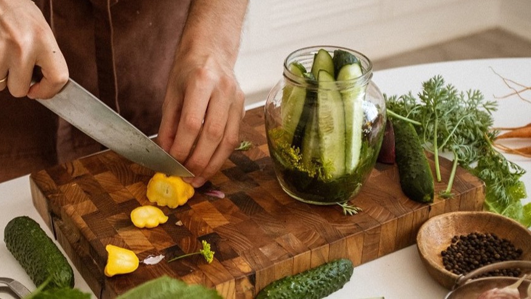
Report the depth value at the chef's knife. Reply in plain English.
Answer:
The camera is separated from the chef's knife by 106.2 centimetres.
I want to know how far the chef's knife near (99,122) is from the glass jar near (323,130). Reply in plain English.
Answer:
Measured in 3D, the distance from the chef's knife near (99,122) to the glass jar near (323,130) is 21.5 centimetres.
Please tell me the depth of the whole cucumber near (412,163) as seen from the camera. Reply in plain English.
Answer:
Measured from the camera, the whole cucumber near (412,163) is 108.9 centimetres away.
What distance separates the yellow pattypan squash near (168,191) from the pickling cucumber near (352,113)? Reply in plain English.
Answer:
From the yellow pattypan squash near (168,191) to the pickling cucumber near (352,113) it is 19.1 centimetres.
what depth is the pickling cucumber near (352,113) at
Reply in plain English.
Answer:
The pickling cucumber near (352,113) appears at a camera distance of 102.4 centimetres.
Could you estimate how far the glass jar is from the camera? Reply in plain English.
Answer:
The camera is separated from the glass jar by 102.0 centimetres.
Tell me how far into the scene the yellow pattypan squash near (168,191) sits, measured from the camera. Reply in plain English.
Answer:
The camera is separated from the yellow pattypan squash near (168,191) by 106.4 centimetres.
